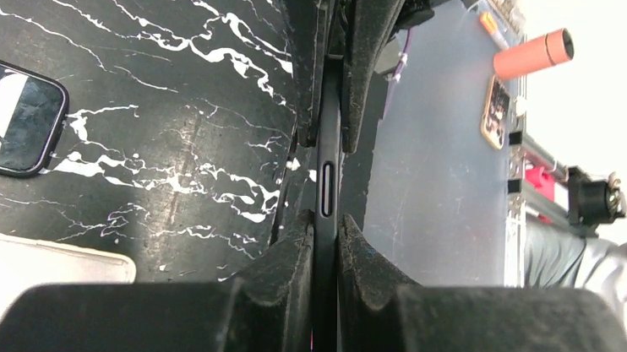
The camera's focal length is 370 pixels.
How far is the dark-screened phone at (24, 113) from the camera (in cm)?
27.0
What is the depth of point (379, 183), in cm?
49.8
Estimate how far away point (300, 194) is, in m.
0.414
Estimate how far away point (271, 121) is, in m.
0.402
